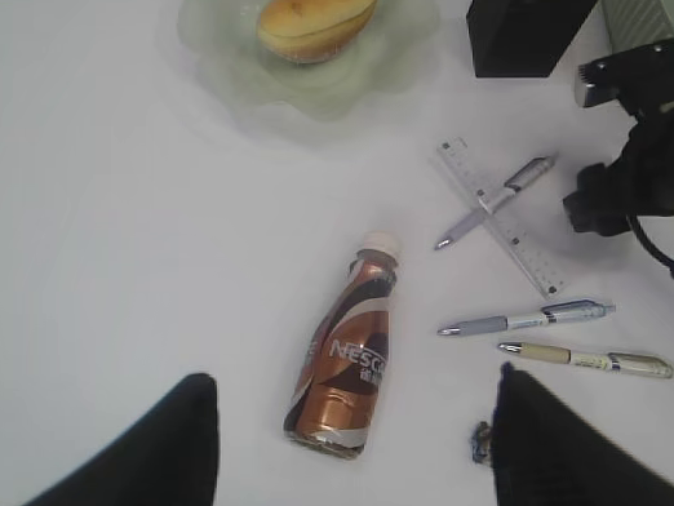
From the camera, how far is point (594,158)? 57.5cm.
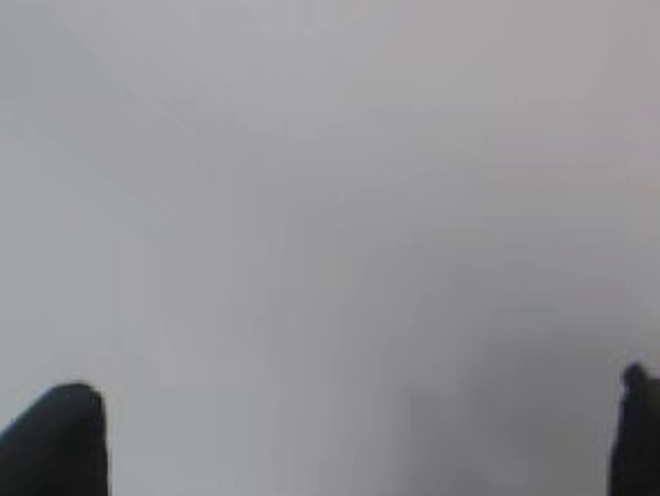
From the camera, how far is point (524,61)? 30.7cm.
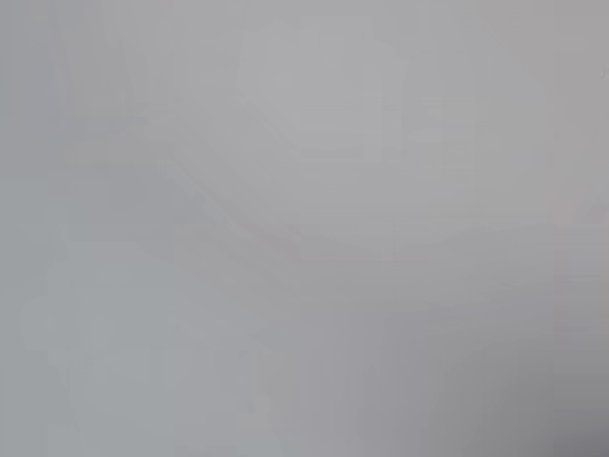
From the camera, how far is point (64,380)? 33.6cm.
